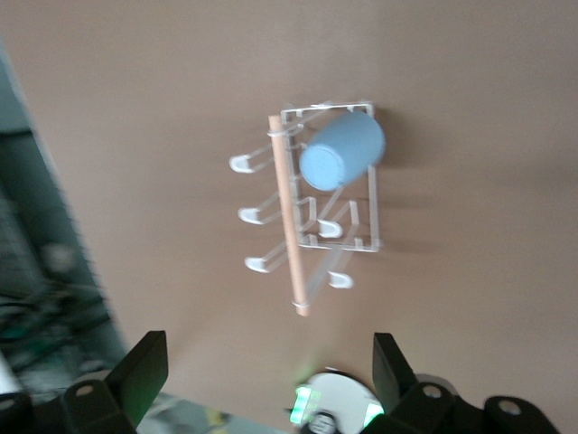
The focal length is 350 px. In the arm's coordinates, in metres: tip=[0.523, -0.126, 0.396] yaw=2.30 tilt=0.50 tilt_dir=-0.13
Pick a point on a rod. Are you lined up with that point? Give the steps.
Rod: pixel (287, 217)
Going straight down, the gripper lands at: (389, 160)
Gap right in the image ~ -0.086 m
Gap up in the image ~ -0.030 m
Image right, in the arm's axes = (cos(yaw), sin(yaw)) = (cos(2.30), sin(2.30)) = (-0.666, 0.746)
Image up, in the arm's axes = (-sin(yaw), cos(yaw)) = (-0.746, -0.666)
Move = gap right * image right + gap up * image up = -0.086 * (-0.666, 0.746) + (-0.030) * (-0.746, -0.666) = (0.080, -0.044) m
Goal = tip + move = (0.523, -0.126) + (0.080, -0.044) = (0.603, -0.170) m
Length of the move = sqrt(0.080**2 + (-0.044)**2) = 0.091 m
Lined up (within 0.02 m)? 0.091 >= 0.02, so no
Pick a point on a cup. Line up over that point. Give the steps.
Cup: pixel (341, 152)
Going straight down, the gripper lands at: (389, 160)
Gap right in the image ~ -0.030 m
Gap up in the image ~ 0.043 m
Image right, in the arm's axes = (cos(yaw), sin(yaw)) = (cos(2.30), sin(2.30)) = (-0.666, 0.746)
Image up, in the arm's axes = (-sin(yaw), cos(yaw)) = (-0.746, -0.666)
Move = gap right * image right + gap up * image up = -0.030 * (-0.666, 0.746) + 0.043 * (-0.746, -0.666) = (-0.012, -0.051) m
Goal = tip + move = (0.523, -0.126) + (-0.012, -0.051) = (0.511, -0.177) m
Length of the move = sqrt((-0.012)**2 + (-0.051)**2) = 0.052 m
Lined up to begin with (within 0.02 m)? 0.052 >= 0.02, so no
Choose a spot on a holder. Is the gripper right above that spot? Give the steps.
Holder: pixel (372, 213)
Going straight down, the gripper lands at: (389, 160)
Gap right in the image ~ -0.019 m
Gap up in the image ~ -0.085 m
Image right, in the arm's axes = (cos(yaw), sin(yaw)) = (cos(2.30), sin(2.30)) = (-0.666, 0.746)
Image up, in the arm's axes = (-sin(yaw), cos(yaw)) = (-0.746, -0.666)
Move = gap right * image right + gap up * image up = -0.019 * (-0.666, 0.746) + (-0.085) * (-0.746, -0.666) = (0.076, 0.042) m
Goal = tip + move = (0.523, -0.126) + (0.076, 0.042) = (0.599, -0.084) m
Length of the move = sqrt(0.076**2 + 0.042**2) = 0.087 m
Lined up (within 0.02 m)? 0.087 >= 0.02, so no
